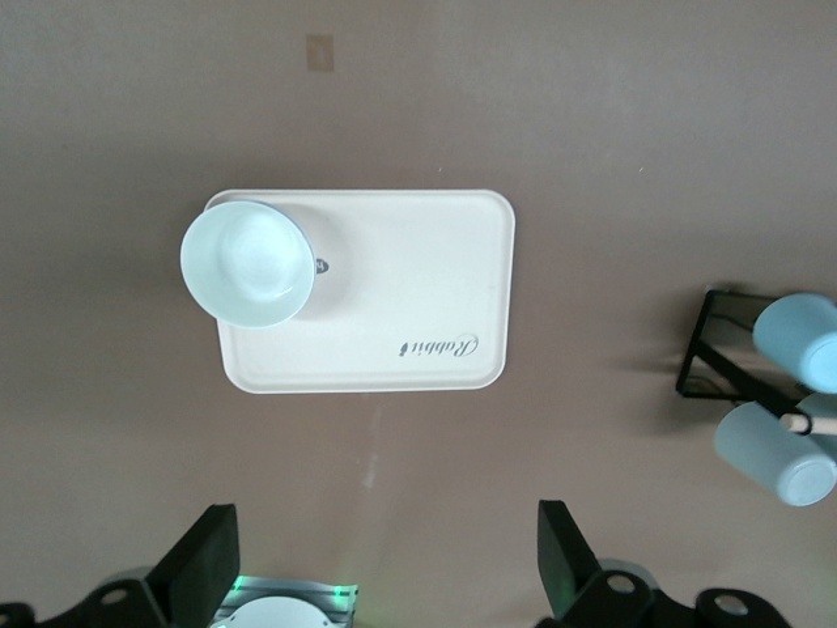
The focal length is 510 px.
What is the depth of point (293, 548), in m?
0.657
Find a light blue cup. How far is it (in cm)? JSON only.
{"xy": [794, 332], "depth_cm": 46.3}
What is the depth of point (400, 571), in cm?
68.3
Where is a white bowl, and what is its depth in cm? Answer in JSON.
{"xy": [249, 264], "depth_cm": 49.8}
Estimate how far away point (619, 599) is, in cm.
9.9
